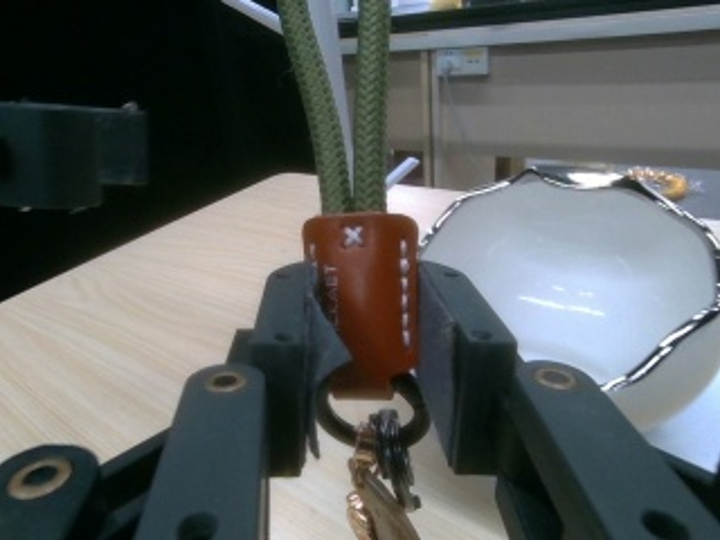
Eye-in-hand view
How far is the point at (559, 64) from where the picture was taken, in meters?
about 1.443 meters

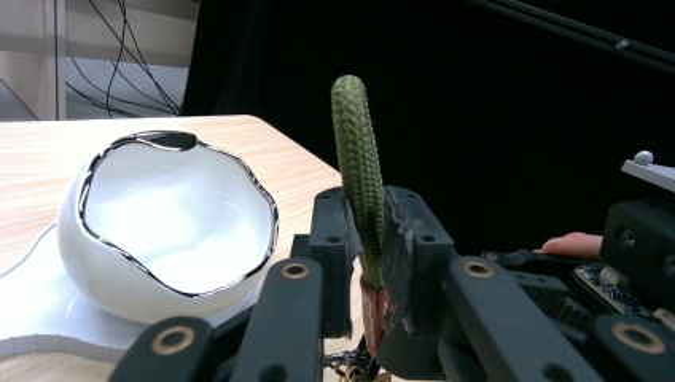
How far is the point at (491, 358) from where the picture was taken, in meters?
about 0.054 meters

